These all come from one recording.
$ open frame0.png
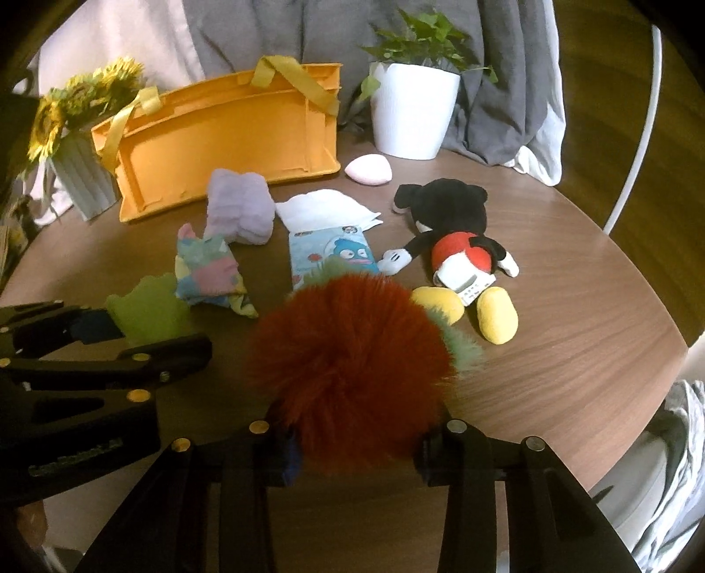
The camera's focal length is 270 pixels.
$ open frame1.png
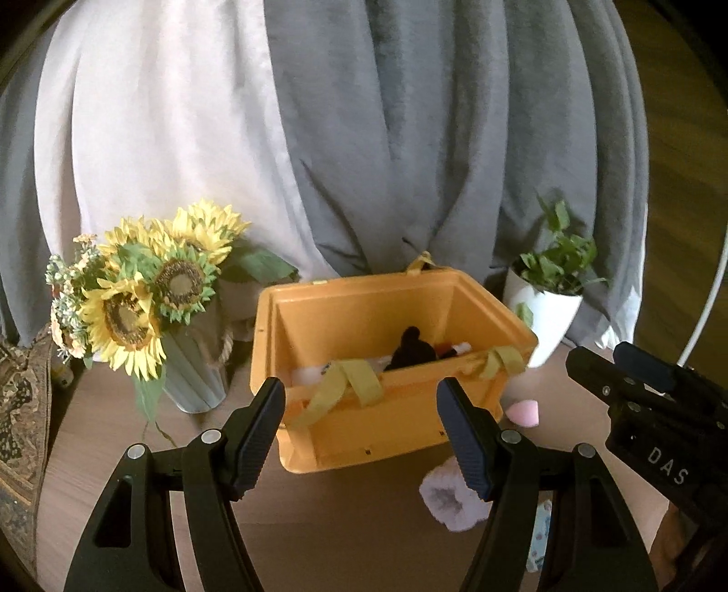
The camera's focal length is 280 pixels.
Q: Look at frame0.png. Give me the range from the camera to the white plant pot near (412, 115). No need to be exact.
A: 313 mm
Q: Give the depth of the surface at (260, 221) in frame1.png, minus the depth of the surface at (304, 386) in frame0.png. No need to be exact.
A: 295 mm
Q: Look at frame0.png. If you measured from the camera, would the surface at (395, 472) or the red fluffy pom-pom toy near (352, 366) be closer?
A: the red fluffy pom-pom toy near (352, 366)
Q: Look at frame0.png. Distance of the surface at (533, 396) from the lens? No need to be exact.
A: 133 mm
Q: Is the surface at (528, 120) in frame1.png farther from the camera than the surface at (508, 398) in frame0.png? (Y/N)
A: Y
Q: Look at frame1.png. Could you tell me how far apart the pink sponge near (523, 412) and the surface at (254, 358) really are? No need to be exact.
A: 339 mm
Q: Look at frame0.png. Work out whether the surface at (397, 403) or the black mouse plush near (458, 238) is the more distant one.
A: the black mouse plush near (458, 238)
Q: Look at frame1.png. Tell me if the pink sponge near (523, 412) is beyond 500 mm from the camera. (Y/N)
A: N
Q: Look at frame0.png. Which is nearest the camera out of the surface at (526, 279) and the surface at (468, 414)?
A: the surface at (468, 414)
